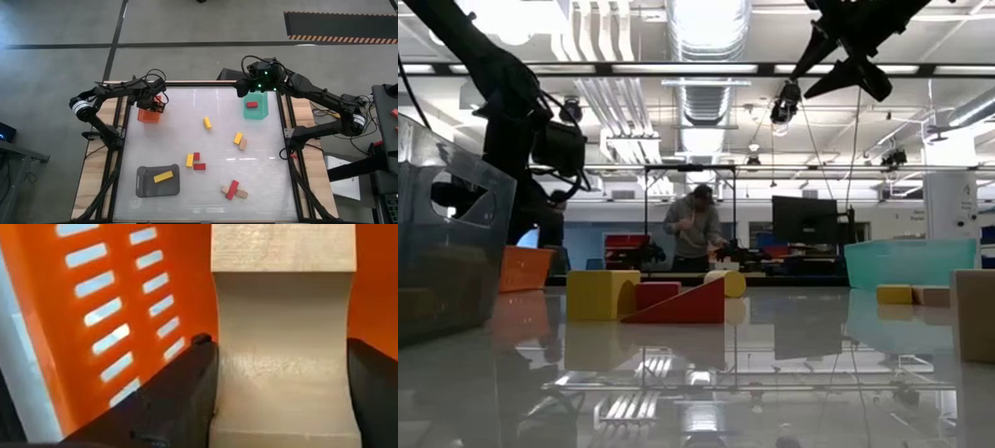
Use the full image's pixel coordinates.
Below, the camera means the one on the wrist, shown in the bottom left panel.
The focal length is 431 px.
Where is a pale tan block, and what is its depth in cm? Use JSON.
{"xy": [286, 344], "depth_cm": 9.3}
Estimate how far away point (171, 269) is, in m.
0.137
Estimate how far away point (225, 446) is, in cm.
8.4
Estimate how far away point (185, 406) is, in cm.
7.0
